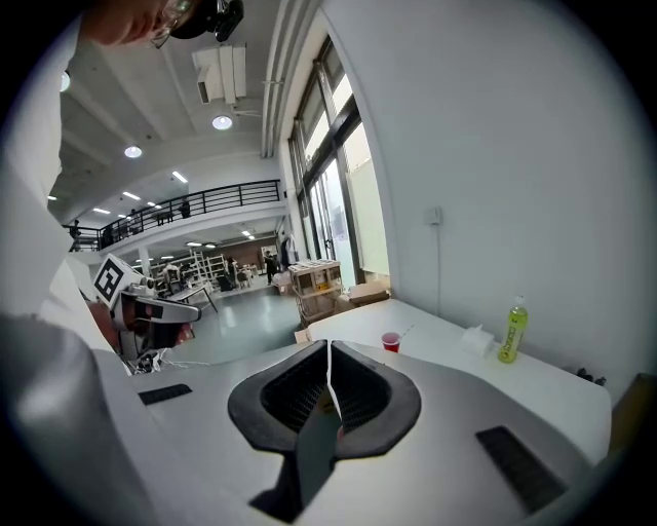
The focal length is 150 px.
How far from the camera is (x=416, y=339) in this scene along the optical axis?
0.548 meters

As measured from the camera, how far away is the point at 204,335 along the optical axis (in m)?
2.392

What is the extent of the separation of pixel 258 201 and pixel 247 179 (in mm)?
851

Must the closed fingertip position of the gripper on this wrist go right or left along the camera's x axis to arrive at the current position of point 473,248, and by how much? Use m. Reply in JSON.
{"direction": "right", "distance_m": 0.629}

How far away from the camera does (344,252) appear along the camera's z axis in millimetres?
2313

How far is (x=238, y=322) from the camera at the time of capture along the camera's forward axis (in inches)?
111.66

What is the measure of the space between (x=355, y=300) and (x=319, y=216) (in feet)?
7.125

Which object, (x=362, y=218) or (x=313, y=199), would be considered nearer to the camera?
(x=362, y=218)

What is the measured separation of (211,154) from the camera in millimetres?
3648

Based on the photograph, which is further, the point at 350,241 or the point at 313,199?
the point at 313,199

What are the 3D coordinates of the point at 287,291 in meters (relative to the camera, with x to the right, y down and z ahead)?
(-1.152, 0.687, 4.173)

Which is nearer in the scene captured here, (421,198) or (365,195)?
(421,198)

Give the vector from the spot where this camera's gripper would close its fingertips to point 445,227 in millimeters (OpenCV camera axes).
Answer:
(565, -241, 534)

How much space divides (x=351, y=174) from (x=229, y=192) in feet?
13.954

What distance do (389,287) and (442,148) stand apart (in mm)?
900

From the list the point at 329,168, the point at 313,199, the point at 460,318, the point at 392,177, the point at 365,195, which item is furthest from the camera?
the point at 313,199

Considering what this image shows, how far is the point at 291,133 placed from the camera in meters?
3.836

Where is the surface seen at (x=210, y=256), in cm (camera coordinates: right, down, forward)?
(-406.4, -34.6, 455.9)

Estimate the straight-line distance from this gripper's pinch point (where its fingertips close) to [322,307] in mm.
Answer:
1812

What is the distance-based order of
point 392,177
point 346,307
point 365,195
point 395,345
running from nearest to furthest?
point 395,345 → point 392,177 → point 346,307 → point 365,195

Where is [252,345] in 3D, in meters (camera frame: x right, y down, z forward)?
(-1.163, 1.187, 2.039)

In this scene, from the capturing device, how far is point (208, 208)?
153.63 inches

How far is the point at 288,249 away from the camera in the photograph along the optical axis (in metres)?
4.359

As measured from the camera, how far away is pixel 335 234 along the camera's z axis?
2493 millimetres

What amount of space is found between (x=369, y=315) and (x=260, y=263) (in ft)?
16.811

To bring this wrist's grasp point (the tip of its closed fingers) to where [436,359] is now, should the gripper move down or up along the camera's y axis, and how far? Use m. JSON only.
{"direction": "down", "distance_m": 0.259}

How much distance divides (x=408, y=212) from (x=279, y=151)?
16.648 feet
